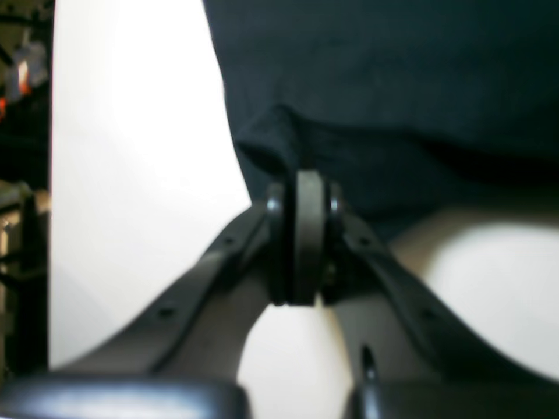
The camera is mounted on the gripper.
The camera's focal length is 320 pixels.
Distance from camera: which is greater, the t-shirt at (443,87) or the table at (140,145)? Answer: table
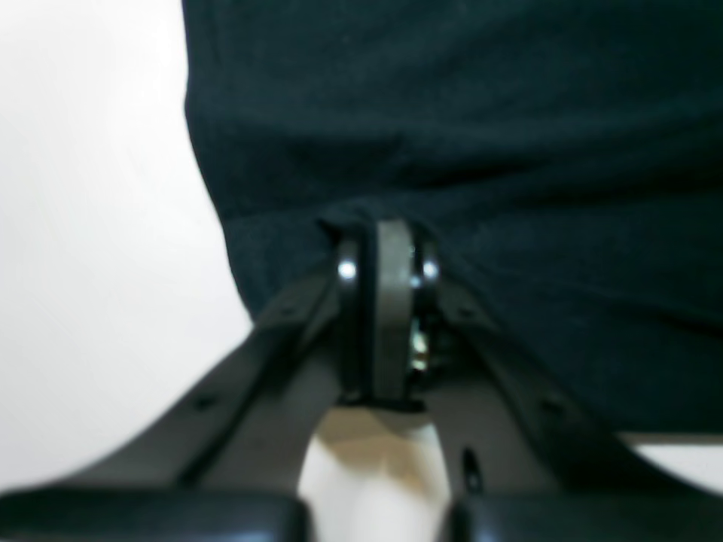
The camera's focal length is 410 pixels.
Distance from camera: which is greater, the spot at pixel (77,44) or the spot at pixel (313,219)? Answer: spot at pixel (77,44)
